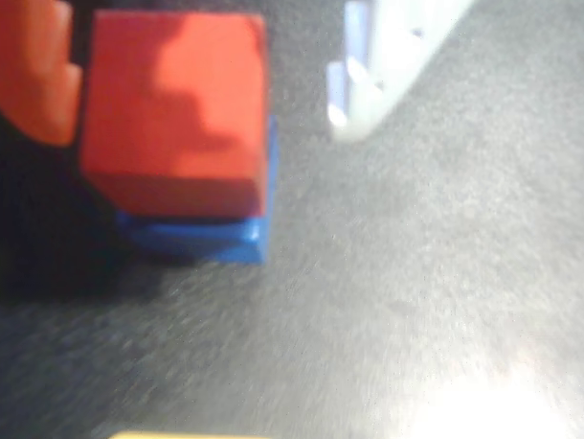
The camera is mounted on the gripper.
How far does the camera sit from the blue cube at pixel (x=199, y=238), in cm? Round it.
13 centimetres

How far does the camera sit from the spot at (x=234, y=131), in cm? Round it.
10 centimetres

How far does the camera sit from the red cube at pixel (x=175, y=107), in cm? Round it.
10 centimetres

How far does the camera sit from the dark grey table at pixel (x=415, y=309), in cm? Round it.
15 centimetres

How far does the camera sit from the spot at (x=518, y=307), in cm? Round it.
14 centimetres

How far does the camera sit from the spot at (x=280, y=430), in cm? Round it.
14 centimetres

